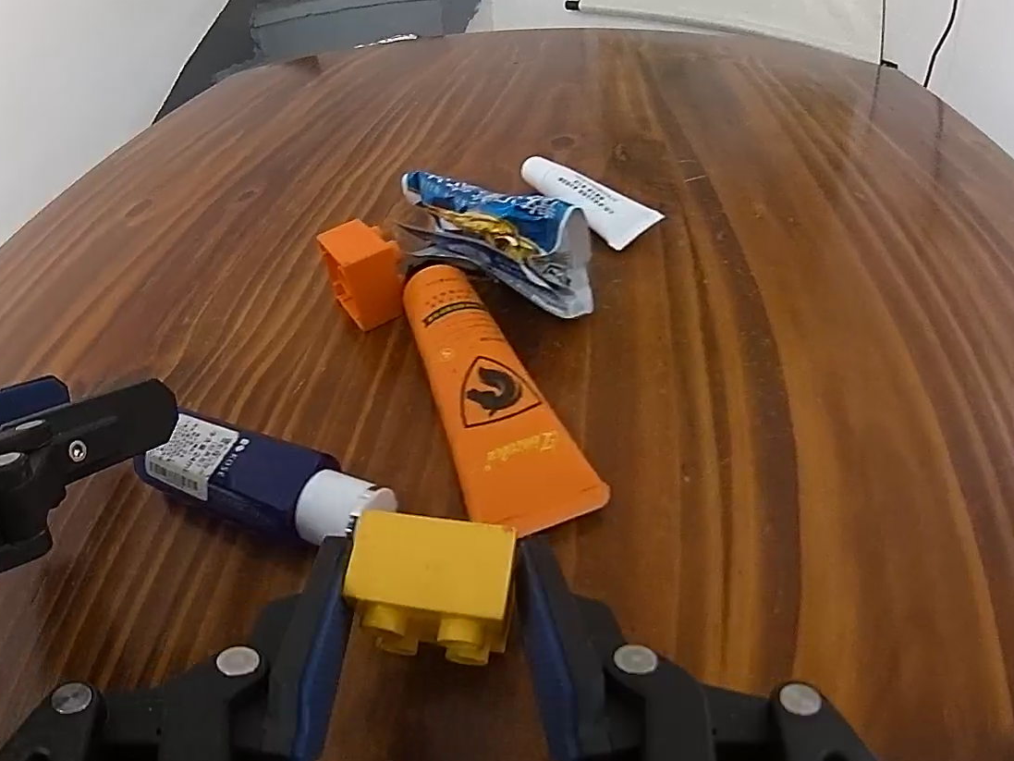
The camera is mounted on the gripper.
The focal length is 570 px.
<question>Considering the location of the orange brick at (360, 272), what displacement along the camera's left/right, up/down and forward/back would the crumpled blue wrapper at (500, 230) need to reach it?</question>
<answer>Left: 50 mm, then down: 13 mm, then forward: 8 mm</answer>
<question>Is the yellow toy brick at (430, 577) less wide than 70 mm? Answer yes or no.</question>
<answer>Yes</answer>
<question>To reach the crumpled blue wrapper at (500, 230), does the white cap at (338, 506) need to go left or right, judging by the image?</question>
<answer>Right</answer>
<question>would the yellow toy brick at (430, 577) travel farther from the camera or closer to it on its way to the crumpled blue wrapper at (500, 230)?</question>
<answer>Farther</answer>
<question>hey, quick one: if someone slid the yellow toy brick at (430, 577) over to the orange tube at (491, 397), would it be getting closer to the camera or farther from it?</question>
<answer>Farther</answer>
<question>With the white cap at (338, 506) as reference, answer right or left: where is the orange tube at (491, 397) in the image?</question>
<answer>Right</answer>
